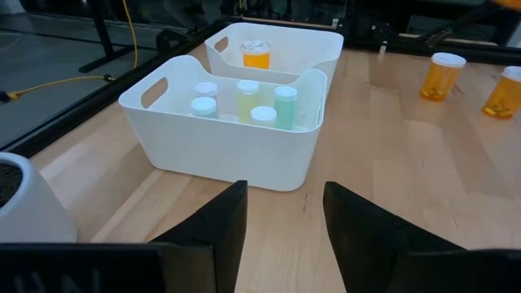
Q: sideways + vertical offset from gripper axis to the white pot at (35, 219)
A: left by 16.0 centimeters and down by 4.7 centimeters
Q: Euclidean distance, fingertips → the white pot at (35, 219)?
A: 17.4 centimeters
